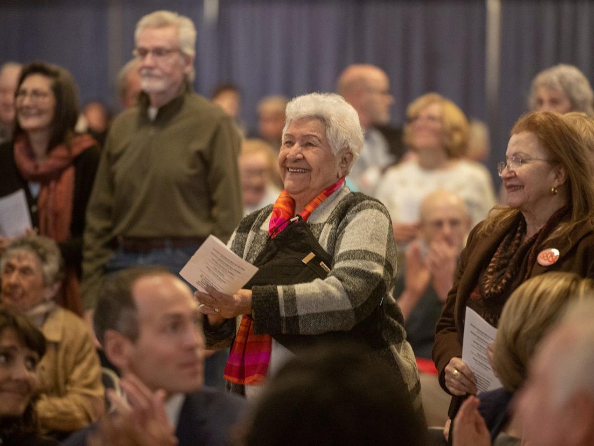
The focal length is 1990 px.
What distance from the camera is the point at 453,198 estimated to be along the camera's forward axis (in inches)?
436

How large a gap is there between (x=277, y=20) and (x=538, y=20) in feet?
8.44

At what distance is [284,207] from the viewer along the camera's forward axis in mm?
6914

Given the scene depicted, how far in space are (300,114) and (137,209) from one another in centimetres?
268

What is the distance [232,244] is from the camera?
7.11 metres

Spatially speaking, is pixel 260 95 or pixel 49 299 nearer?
pixel 49 299

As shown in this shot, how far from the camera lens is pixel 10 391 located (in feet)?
22.5

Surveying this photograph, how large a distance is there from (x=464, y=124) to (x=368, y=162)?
1.47m

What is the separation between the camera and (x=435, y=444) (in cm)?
639

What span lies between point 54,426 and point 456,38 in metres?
11.3

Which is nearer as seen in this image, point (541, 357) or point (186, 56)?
point (541, 357)

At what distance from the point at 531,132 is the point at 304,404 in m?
3.49

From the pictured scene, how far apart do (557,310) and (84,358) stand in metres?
4.14

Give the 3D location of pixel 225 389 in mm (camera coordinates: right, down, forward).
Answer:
(-256, 599, 7168)

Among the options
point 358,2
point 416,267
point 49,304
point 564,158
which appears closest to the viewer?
point 564,158

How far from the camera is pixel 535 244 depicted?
645cm

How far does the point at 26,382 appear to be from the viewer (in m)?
6.98

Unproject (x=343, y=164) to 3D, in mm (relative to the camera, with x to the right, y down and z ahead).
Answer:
(164, -207, 7035)

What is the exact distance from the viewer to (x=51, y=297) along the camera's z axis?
31.7 ft

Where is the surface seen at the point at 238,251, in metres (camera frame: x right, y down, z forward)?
(-0.21, 0.10, 7.05)

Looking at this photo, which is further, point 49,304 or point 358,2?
point 358,2

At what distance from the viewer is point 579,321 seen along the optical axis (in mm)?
3564

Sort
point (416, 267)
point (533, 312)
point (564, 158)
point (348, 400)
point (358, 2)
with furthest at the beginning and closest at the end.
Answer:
1. point (358, 2)
2. point (416, 267)
3. point (564, 158)
4. point (533, 312)
5. point (348, 400)
